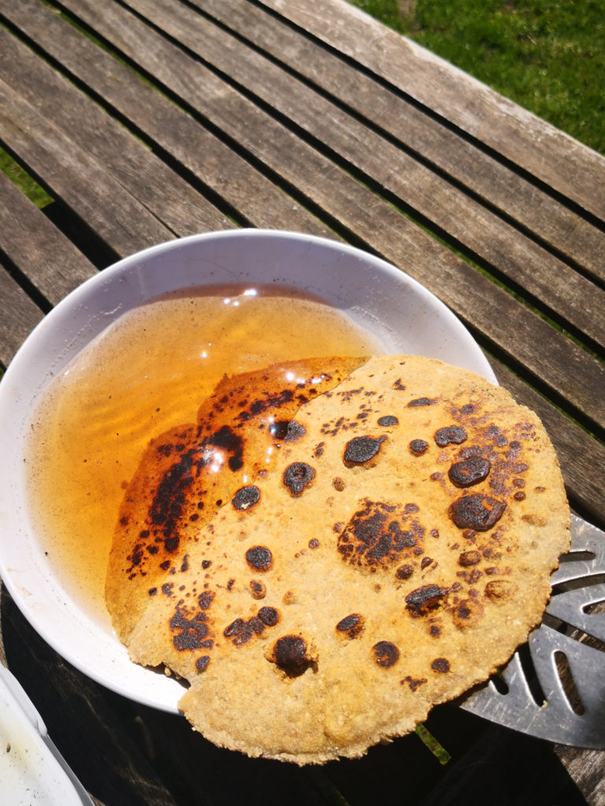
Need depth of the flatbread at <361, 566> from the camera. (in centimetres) Close to 33.0 centimetres.
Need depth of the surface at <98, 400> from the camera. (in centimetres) Close to 42.2 centimetres.
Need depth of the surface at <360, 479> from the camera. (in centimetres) Close to 35.2 centimetres.
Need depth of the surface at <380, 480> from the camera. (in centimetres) Close to 34.8 centimetres.
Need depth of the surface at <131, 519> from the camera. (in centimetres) Close to 39.8 centimetres.
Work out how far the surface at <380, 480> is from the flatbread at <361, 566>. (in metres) It's about 0.038 metres.
